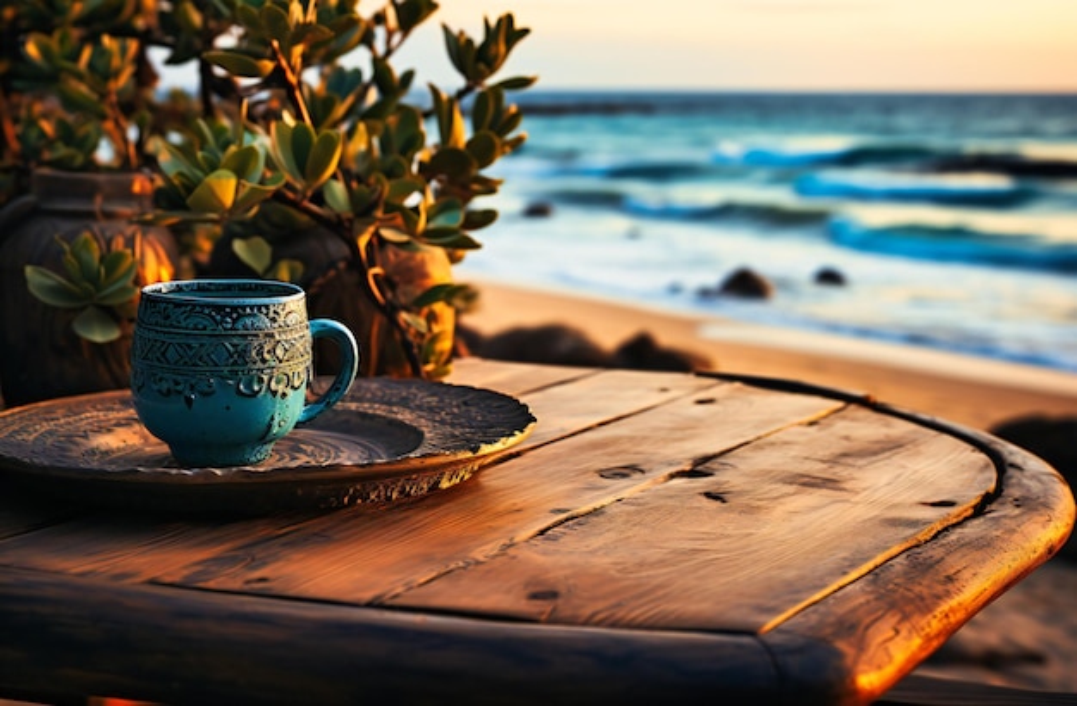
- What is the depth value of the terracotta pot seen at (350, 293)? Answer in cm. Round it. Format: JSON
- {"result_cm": 135}
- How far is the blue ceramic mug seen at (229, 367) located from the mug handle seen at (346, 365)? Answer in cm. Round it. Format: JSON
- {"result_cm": 9}
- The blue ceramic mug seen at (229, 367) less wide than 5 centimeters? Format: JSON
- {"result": false}
